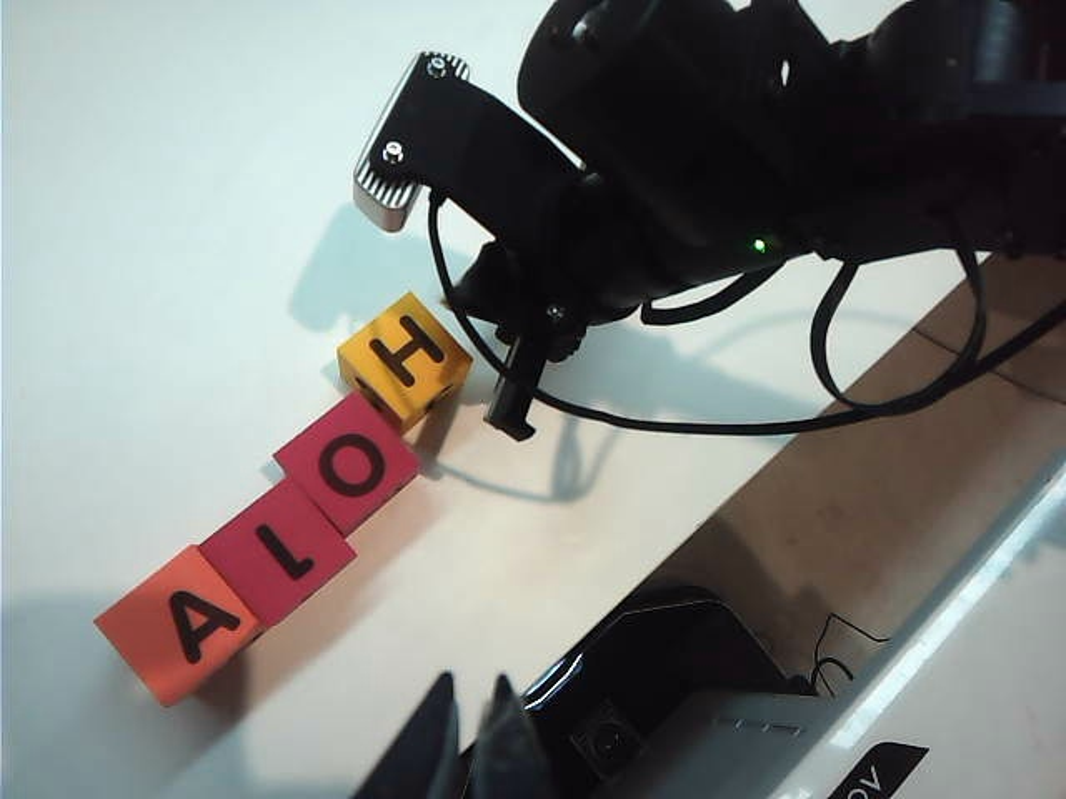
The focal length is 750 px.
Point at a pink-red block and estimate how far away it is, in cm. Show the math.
Position in the image: (278, 550)
Edge pixels: (242, 511), (312, 592)
Span in the image = sqrt((312 - 242)**2 + (592 - 511)**2) = 107 px
Actual span ~ 5.1 cm
Distance from the camera = focal length * actual span / span in the image = 750 * 5.1 / 107 = 35.7 cm
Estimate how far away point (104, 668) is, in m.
0.378
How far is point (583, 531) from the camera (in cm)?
44.4
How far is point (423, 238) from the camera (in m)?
0.465
